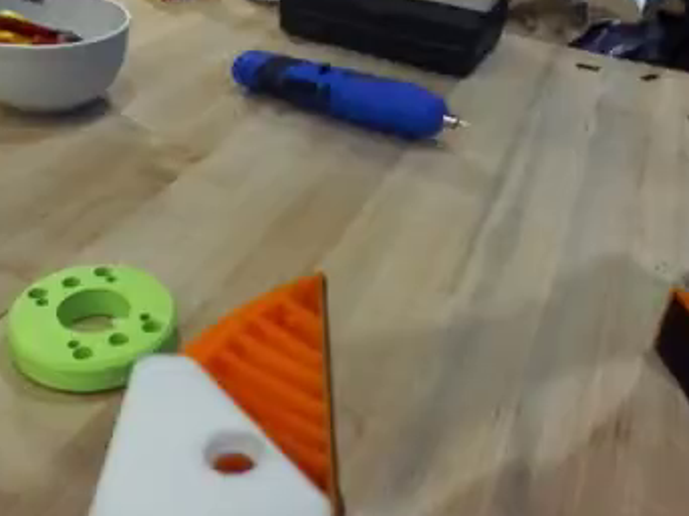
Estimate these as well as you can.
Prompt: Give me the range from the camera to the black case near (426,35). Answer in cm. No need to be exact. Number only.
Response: 78

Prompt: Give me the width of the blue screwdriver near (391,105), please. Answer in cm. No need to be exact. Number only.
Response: 4

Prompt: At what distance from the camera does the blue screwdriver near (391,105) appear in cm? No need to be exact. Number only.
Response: 63

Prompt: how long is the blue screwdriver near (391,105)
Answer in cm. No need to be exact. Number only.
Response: 22

